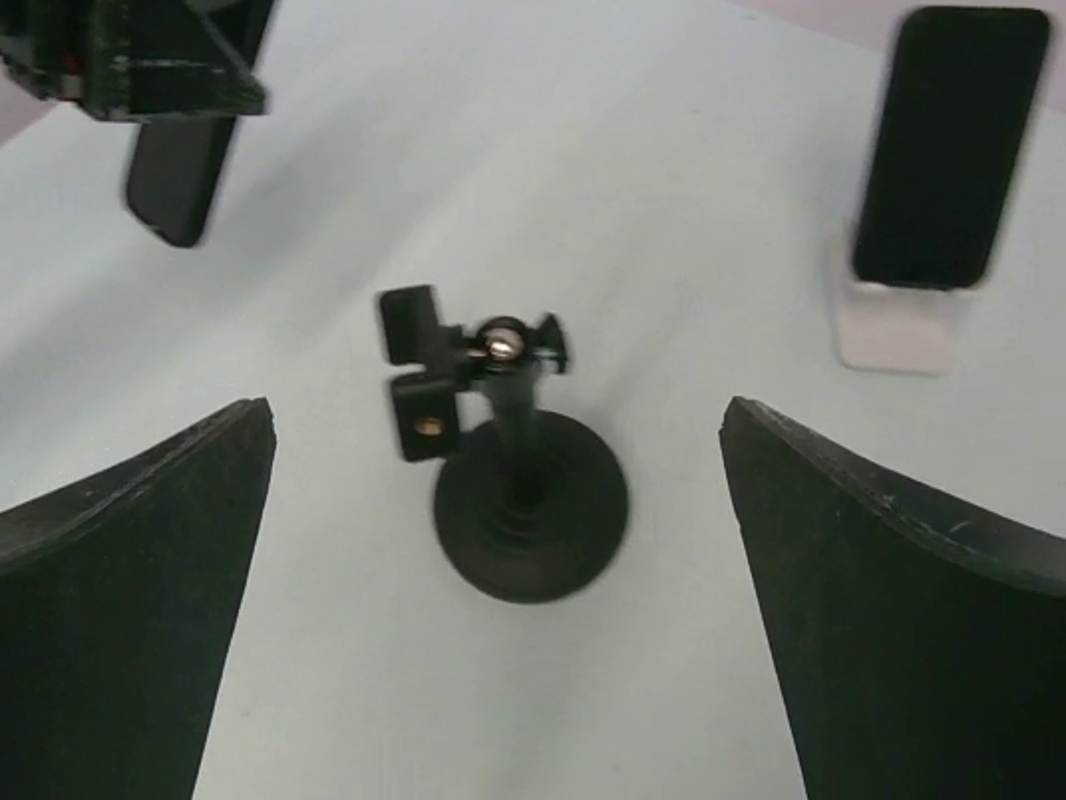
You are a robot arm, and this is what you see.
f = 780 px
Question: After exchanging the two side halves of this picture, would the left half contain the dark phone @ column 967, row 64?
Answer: yes

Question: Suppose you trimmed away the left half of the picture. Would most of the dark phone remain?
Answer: yes

